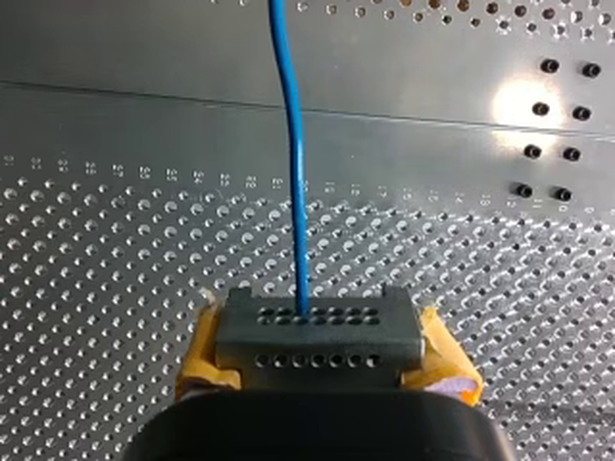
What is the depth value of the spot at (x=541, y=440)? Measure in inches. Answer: 19.9 inches
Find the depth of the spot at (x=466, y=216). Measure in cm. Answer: 44.7 centimetres
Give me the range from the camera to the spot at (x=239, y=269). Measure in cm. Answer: 45.9 centimetres
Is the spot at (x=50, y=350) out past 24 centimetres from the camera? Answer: yes
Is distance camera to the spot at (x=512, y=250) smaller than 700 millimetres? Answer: yes
